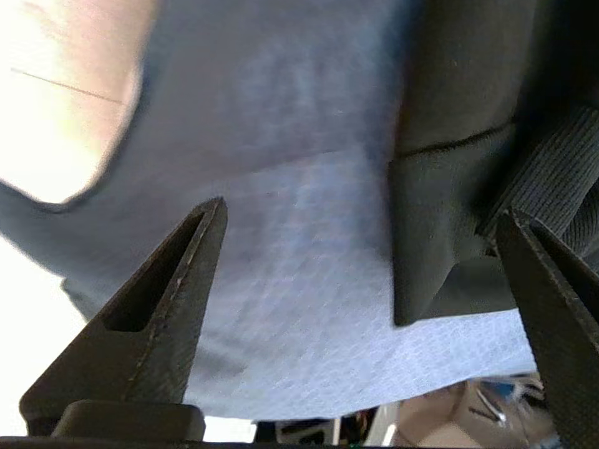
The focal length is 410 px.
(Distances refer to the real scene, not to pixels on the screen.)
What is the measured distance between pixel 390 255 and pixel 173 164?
0.382 feet

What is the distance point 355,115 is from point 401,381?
14.8cm

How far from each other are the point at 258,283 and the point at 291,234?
2.7 centimetres

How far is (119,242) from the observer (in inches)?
8.60

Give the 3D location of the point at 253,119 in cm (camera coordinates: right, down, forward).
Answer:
(-2.1, -4.8, 18.8)

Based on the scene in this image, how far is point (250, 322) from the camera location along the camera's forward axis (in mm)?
187

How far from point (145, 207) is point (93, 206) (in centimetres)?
4.0

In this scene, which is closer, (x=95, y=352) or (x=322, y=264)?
(x=95, y=352)

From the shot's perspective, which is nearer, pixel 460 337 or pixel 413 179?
pixel 413 179

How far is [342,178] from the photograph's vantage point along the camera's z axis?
0.172 meters

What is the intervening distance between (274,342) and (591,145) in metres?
0.160

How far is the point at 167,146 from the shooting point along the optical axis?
0.702ft

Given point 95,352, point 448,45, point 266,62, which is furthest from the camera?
point 266,62

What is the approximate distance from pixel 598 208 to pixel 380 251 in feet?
0.365

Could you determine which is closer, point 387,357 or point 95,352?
point 95,352

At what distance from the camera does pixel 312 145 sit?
0.175 meters

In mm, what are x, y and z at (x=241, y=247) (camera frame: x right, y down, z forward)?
(-25, 10, 179)

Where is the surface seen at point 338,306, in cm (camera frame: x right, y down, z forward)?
(1.7, 3.7, 18.4)

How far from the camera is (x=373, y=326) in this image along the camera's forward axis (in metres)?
0.193

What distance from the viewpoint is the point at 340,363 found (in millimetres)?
201

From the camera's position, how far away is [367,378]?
0.697 feet

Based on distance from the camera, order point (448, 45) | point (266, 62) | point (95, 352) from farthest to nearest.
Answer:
point (266, 62) → point (448, 45) → point (95, 352)

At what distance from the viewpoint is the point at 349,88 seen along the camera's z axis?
171mm
